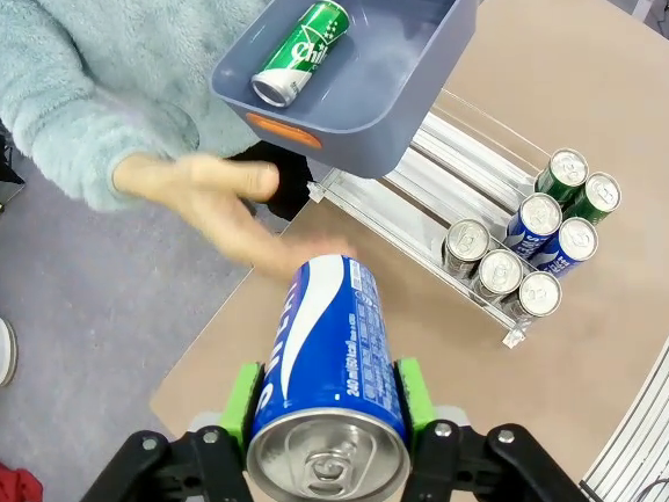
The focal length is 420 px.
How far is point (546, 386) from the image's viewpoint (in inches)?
20.32

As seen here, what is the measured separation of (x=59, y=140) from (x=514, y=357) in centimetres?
62.7

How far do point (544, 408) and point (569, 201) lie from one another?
28.8 centimetres

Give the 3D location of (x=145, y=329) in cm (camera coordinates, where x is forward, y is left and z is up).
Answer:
(160.0, 78.8, -32.9)

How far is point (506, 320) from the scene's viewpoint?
1.746ft

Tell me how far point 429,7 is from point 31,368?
7.263 feet

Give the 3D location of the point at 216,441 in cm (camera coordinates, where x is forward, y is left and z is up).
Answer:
(9.9, 3.1, -5.0)

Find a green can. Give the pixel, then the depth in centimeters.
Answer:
(299, 50), 42.2 centimeters

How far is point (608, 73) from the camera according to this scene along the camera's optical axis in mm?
616

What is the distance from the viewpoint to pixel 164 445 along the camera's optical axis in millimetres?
95

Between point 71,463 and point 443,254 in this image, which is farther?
point 71,463

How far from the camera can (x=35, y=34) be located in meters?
0.345

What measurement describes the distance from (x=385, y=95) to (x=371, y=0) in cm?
16.3

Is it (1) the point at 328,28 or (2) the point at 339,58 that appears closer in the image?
(1) the point at 328,28

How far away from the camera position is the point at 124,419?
59.22 inches

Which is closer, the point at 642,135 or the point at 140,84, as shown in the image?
the point at 140,84

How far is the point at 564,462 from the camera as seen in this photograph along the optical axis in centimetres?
48.1

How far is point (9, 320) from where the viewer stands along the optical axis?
1.746 metres
